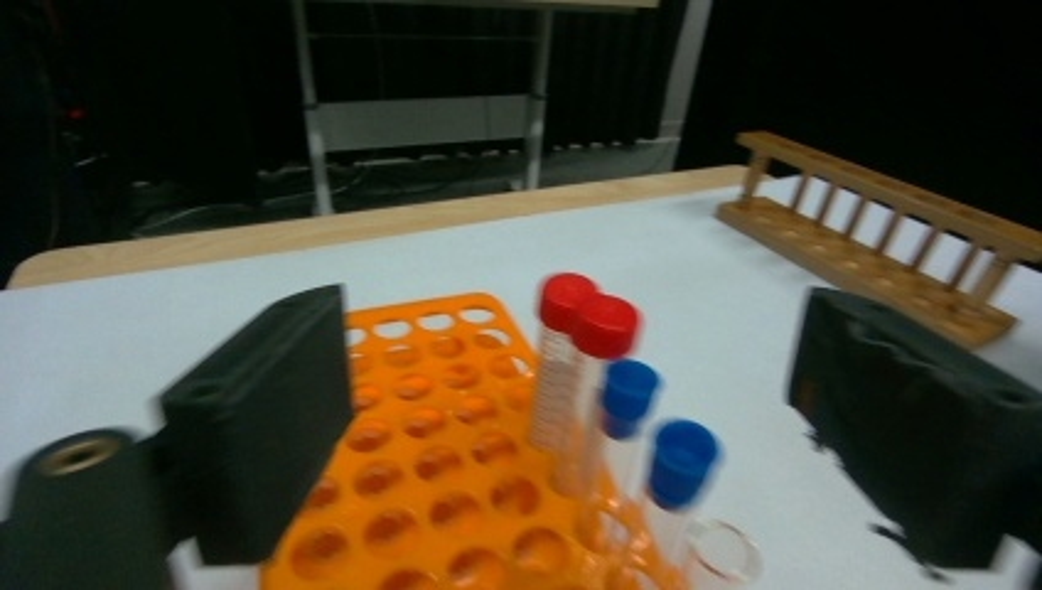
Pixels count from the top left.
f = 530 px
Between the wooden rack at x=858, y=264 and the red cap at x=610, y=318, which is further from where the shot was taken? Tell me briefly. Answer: The wooden rack, I'd say.
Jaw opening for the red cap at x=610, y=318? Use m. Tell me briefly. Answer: Around 0.016 metres across.
